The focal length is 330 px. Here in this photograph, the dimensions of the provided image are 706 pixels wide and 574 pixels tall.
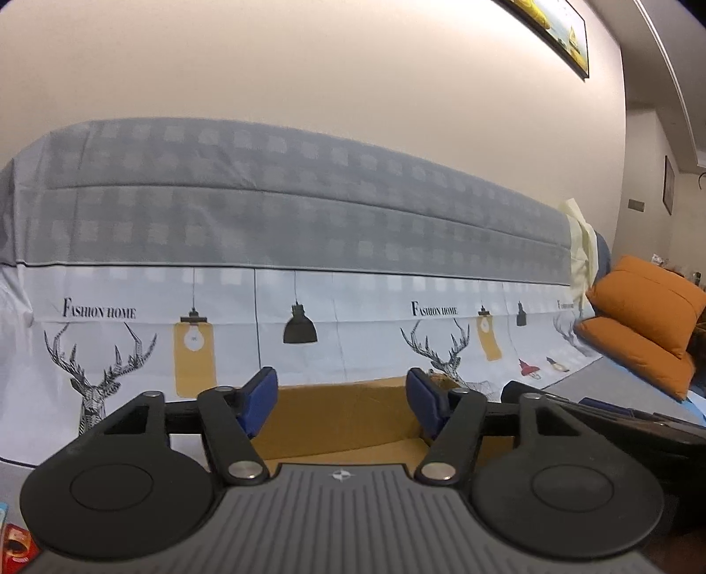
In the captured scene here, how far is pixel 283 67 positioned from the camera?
23.40 inches

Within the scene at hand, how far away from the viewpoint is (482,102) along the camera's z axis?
0.821m

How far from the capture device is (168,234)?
449 mm

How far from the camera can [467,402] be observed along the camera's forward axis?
0.301 feet

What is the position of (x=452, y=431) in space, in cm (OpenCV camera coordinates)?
(2.8, 3.4, 7.5)

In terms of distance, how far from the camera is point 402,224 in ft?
2.084

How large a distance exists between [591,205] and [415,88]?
3.751 feet

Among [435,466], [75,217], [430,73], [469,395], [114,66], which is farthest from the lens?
[430,73]

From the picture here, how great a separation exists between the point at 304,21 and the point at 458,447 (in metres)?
0.856

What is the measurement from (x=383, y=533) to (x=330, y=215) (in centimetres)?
55.5

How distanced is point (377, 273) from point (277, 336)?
22.6 cm

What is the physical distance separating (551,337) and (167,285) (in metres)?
0.994

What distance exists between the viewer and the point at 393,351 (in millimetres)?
587

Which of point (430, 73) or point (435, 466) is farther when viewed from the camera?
point (430, 73)

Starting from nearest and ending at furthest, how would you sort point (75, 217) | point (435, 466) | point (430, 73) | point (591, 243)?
point (435, 466), point (75, 217), point (430, 73), point (591, 243)

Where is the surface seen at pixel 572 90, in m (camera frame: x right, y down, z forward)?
(1.046, -0.940, 1.000)

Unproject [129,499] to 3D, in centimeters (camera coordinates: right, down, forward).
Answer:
(-4.1, 3.9, 4.4)

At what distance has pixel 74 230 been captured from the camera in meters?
0.376

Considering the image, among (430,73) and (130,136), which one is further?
(430,73)

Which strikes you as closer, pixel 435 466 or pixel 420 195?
pixel 435 466

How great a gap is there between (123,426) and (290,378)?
42.3 centimetres

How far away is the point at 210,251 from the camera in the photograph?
479 millimetres

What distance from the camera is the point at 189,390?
1.334 ft
